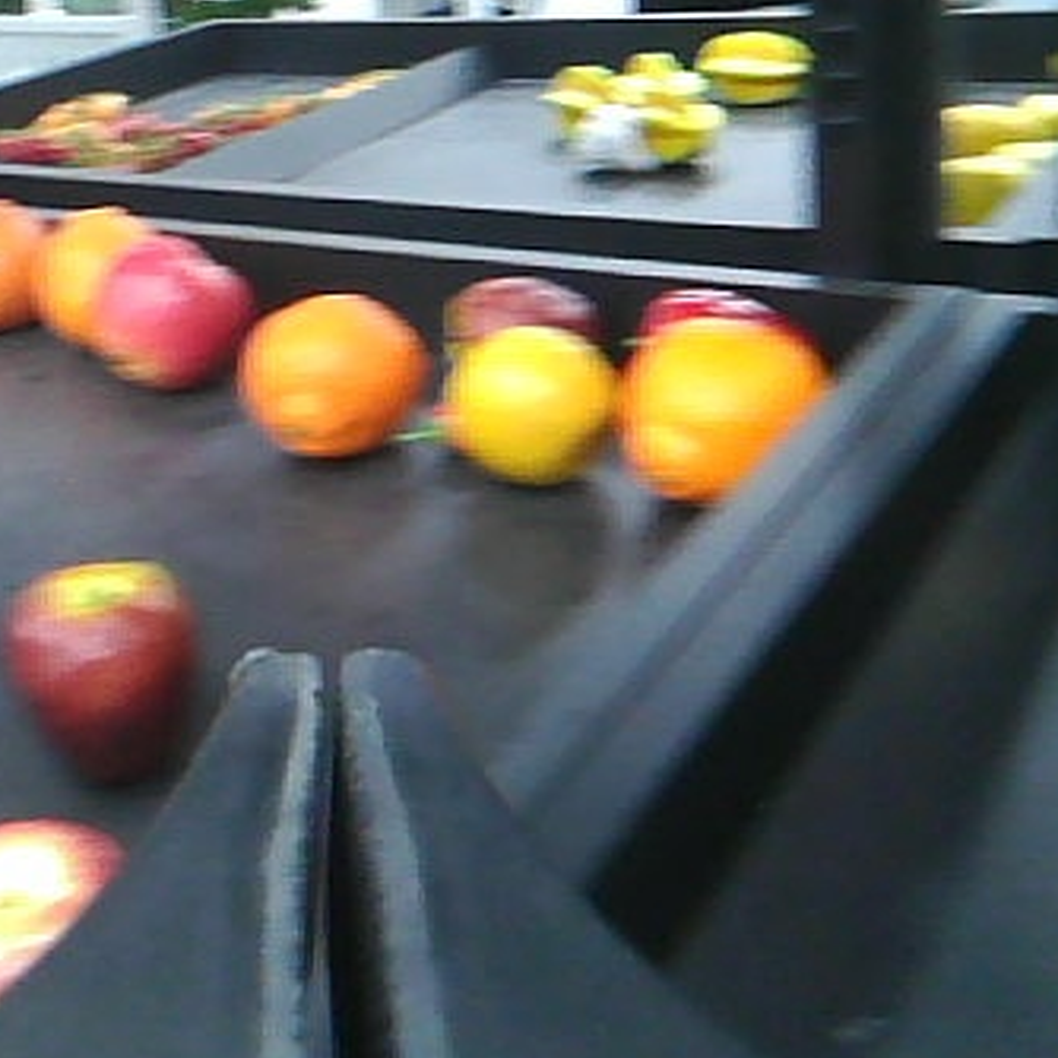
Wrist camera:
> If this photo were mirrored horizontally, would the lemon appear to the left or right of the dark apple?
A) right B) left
B
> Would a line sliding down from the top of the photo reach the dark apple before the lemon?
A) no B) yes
A
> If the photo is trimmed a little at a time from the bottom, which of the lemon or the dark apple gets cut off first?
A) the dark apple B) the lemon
A
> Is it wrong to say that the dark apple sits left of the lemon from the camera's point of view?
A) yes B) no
B
